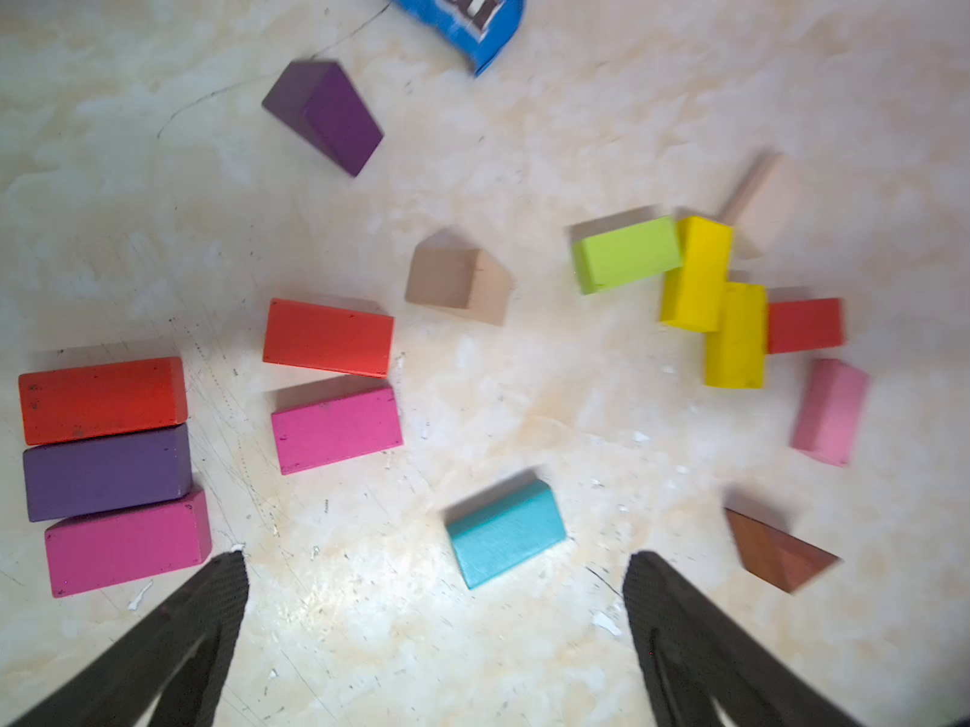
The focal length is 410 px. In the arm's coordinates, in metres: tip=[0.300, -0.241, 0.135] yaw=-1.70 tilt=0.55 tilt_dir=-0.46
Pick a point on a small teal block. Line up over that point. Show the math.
Small teal block: at (500, 536)
Going straight down, the gripper lands at: (384, 461)
Gap right in the picture: about 0.060 m
Gap up in the picture: about -0.037 m
Picture right, in the arm's axes = (cos(yaw), sin(yaw)) = (cos(-1.70), sin(-1.70)) = (-0.129, -0.992)
Picture up, in the arm's axes = (-sin(yaw), cos(yaw)) = (0.992, -0.129)
Move = gap right * picture right + gap up * picture up = 0.060 * (-0.129, -0.992) + (-0.037) * (0.992, -0.129) = (-0.044, -0.055) m
Target = tip + move = (0.300, -0.241) + (-0.044, -0.055) = (0.256, -0.296) m
Distance to move = sqrt((-0.044)^2 + (-0.055)^2) = 0.070 m
Lined up to begin with (within 0.02 m)? 0.070 >= 0.02, so no
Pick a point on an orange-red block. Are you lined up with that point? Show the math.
Orange-red block: at (83, 402)
Going straight down, the gripper lands at: (384, 461)
Gap right in the picture: about -0.134 m
Gap up in the picture: about 0.034 m
Picture right, in the arm's axes = (cos(yaw), sin(yaw)) = (cos(-1.70), sin(-1.70)) = (-0.129, -0.992)
Picture up, in the arm's axes = (-sin(yaw), cos(yaw)) = (0.992, -0.129)
Move = gap right * picture right + gap up * picture up = -0.134 * (-0.129, -0.992) + 0.034 * (0.992, -0.129) = (0.051, 0.129) m
Target = tip + move = (0.300, -0.241) + (0.051, 0.129) = (0.351, -0.112) m
Distance to move = sqrt(0.051^2 + 0.129^2) = 0.139 m
Lined up (within 0.02 m)? 0.139 >= 0.02, so no
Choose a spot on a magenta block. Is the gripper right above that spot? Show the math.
Magenta block: at (835, 395)
Going straight down, the gripper lands at: (384, 461)
Gap right in the picture: about 0.289 m
Gap up in the picture: about 0.028 m
Picture right, in the arm's axes = (cos(yaw), sin(yaw)) = (cos(-1.70), sin(-1.70)) = (-0.129, -0.992)
Picture up, in the arm's axes = (-sin(yaw), cos(yaw)) = (0.992, -0.129)
Move = gap right * picture right + gap up * picture up = 0.289 * (-0.129, -0.992) + 0.028 * (0.992, -0.129) = (-0.010, -0.290) m
Target = tip + move = (0.300, -0.241) + (-0.010, -0.290) = (0.290, -0.531) m
Distance to move = sqrt((-0.010)^2 + (-0.290)^2) = 0.290 m
Lined up (within 0.02 m)? 0.290 >= 0.02, so no
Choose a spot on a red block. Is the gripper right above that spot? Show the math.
Red block: at (803, 322)
Going straight down, the gripper lands at: (384, 461)
Gap right in the picture: about 0.265 m
Gap up in the picture: about 0.073 m
Picture right, in the arm's axes = (cos(yaw), sin(yaw)) = (cos(-1.70), sin(-1.70)) = (-0.129, -0.992)
Picture up, in the arm's axes = (-sin(yaw), cos(yaw)) = (0.992, -0.129)
Move = gap right * picture right + gap up * picture up = 0.265 * (-0.129, -0.992) + 0.073 * (0.992, -0.129) = (0.038, -0.272) m
Target = tip + move = (0.300, -0.241) + (0.038, -0.272) = (0.338, -0.513) m
Distance to move = sqrt(0.038^2 + (-0.272)^2) = 0.275 m
Lined up (within 0.02 m)? 0.275 >= 0.02, so no
